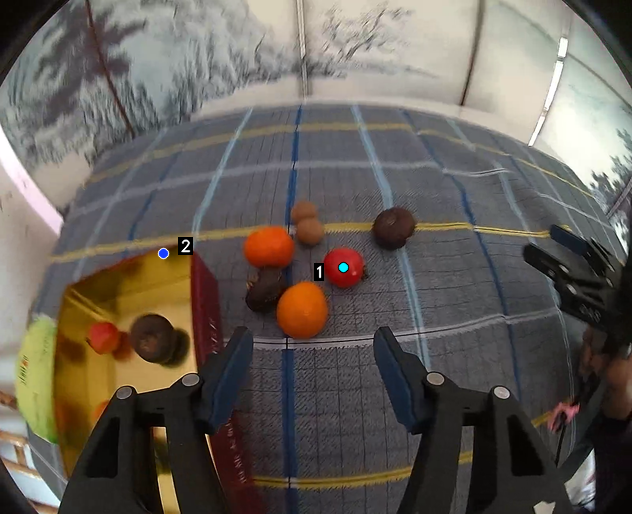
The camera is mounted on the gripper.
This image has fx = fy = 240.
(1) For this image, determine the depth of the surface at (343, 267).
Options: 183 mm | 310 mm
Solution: 183 mm
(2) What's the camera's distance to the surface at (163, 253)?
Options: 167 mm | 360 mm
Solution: 167 mm
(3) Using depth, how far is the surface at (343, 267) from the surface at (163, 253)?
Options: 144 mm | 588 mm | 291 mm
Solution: 144 mm
